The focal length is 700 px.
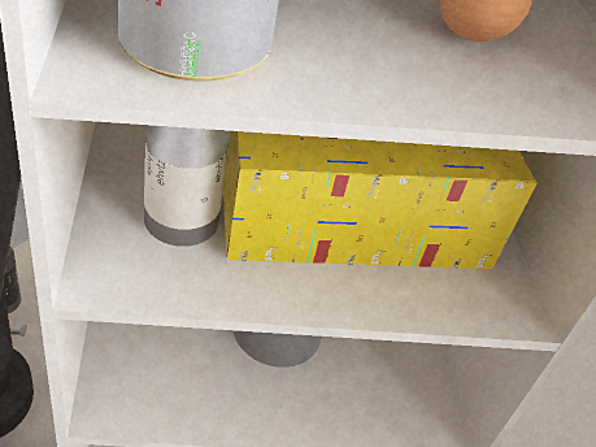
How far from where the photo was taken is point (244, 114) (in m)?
0.297

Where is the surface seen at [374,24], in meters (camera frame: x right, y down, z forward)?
(0.039, -0.105, 0.373)

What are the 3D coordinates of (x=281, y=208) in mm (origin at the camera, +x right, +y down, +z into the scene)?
(-10, -9, 400)

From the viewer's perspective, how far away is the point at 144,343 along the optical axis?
0.538 m

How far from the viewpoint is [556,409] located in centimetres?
45.2

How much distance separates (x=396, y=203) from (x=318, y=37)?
10.8 cm

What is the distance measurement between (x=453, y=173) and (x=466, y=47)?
7.1 cm

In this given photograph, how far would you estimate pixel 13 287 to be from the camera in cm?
85.2

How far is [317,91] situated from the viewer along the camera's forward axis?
318 mm

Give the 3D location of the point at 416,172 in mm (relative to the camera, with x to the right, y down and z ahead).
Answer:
(64, -29, 398)

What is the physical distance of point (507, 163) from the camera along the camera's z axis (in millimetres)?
418

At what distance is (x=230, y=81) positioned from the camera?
314mm

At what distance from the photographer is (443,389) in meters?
0.561

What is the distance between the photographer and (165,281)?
40.5 cm
